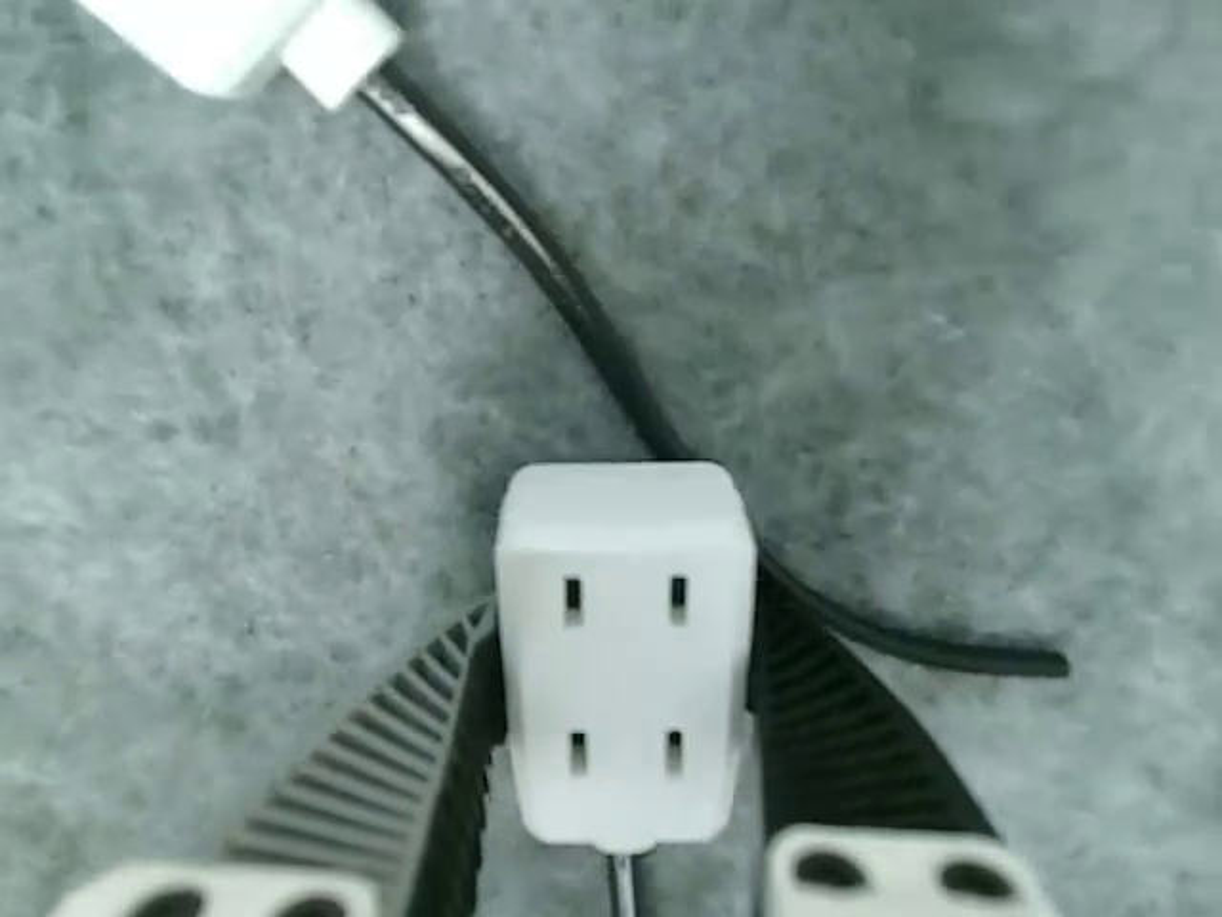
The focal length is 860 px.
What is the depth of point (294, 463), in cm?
11.1
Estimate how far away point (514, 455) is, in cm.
11.4
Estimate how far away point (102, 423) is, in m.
0.107
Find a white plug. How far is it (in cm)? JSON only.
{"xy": [625, 562], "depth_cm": 9.6}
